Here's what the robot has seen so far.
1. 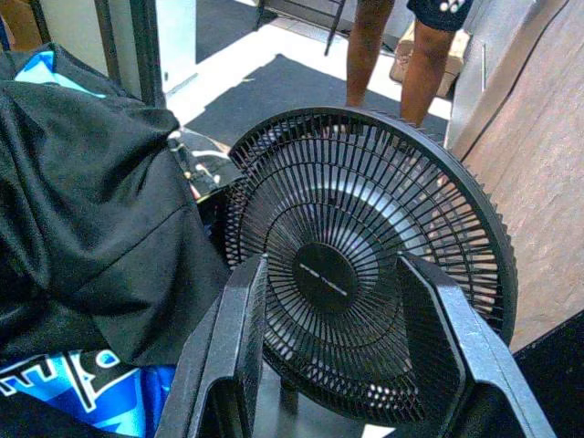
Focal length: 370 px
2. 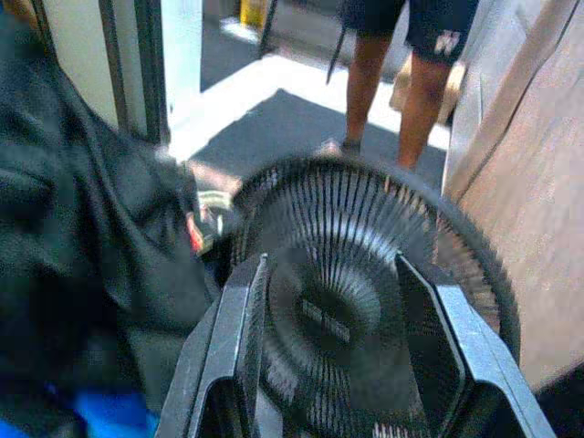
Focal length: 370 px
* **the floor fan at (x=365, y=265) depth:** 35.6 cm.
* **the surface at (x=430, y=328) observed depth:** 8.5 cm.
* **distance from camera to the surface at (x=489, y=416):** 6.8 cm.
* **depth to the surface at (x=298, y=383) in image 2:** 44.1 cm.
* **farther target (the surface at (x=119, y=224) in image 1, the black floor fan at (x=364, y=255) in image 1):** The black floor fan at (x=364, y=255) in image 1.
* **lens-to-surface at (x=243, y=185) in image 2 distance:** 39.7 cm.
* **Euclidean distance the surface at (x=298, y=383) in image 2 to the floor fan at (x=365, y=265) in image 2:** 18.7 cm.
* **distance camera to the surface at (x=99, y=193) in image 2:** 20.6 cm.
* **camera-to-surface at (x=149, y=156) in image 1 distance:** 23.8 cm.
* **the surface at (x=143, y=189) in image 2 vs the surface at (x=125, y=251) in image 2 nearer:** The surface at (x=125, y=251) in image 2.
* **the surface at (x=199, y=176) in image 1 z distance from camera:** 28.9 cm.
